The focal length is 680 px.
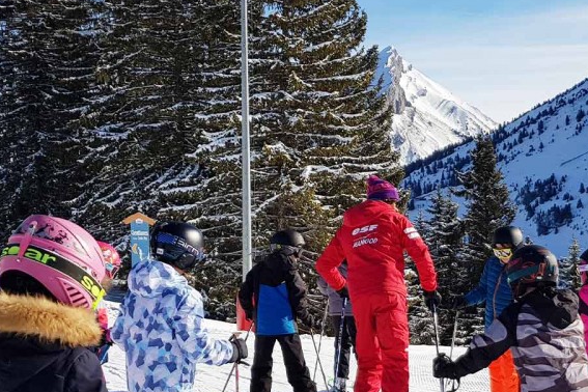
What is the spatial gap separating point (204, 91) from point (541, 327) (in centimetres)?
2180

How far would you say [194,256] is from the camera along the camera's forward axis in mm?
4379

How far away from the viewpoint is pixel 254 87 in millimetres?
23802

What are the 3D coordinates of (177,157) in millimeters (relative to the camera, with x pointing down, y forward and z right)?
(-1375, 26242, -4229)

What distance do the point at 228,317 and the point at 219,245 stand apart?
2.43 metres

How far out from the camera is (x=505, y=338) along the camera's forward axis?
3948mm

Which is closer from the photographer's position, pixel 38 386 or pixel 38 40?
pixel 38 386

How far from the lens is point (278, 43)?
23399 millimetres

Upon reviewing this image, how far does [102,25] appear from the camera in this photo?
3038cm

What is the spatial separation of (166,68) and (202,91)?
2.36 m

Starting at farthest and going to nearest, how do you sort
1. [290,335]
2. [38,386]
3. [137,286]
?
[290,335] > [137,286] > [38,386]

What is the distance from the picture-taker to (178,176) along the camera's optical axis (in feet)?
80.9

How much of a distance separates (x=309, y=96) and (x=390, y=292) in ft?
57.1

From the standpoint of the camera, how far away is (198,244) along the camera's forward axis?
4444mm

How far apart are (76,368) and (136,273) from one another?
7.26 ft

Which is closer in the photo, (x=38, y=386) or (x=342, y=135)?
(x=38, y=386)

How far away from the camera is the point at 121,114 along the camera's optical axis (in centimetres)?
2742

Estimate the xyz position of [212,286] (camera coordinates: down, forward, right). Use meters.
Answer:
(3.04, 22.87, -2.68)

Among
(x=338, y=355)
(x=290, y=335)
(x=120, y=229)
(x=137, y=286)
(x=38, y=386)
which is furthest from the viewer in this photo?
(x=120, y=229)

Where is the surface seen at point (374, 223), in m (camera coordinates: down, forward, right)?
(0.26, 6.24, 0.75)

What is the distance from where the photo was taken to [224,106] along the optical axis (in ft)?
77.0

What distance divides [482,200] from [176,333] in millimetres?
30908
